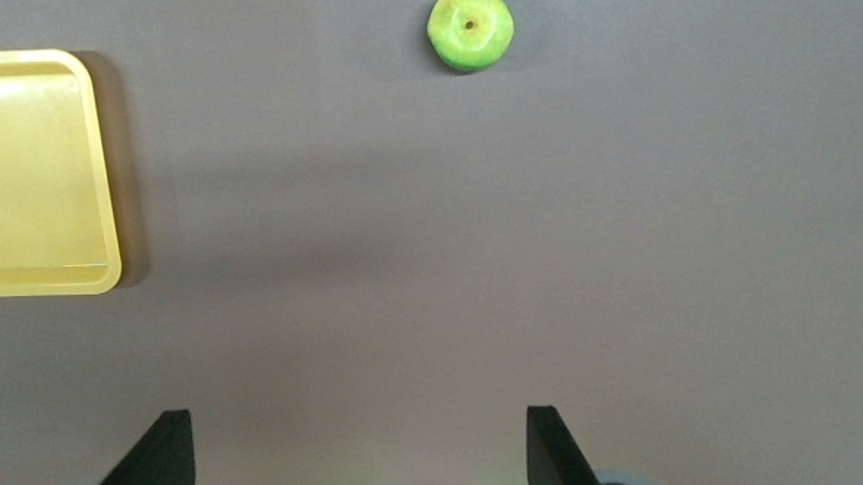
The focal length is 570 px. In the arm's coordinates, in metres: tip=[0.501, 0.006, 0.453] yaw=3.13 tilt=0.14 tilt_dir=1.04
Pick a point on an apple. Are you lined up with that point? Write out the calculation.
Apple: at (471, 27)
Spot straight below the gripper: (412, 167)
Error right in the image ~ 0.056 m
Error up in the image ~ 0.140 m
Image right, in the arm's axes = (cos(yaw), sin(yaw)) = (cos(3.13), sin(3.13)) = (-1.000, 0.012)
Image up, in the arm's axes = (-sin(yaw), cos(yaw)) = (-0.012, -1.000)
Move = error right * image right + error up * image up = 0.056 * (-1.000, 0.012) + 0.140 * (-0.012, -1.000) = (-0.058, -0.139) m
New position = tip + move = (0.501, 0.006) + (-0.058, -0.139) = (0.443, -0.133) m
Distance to move = sqrt((-0.058)**2 + (-0.139)**2) = 0.151 m
Lined up (within 0.02 m)? 0.151 >= 0.02, so no
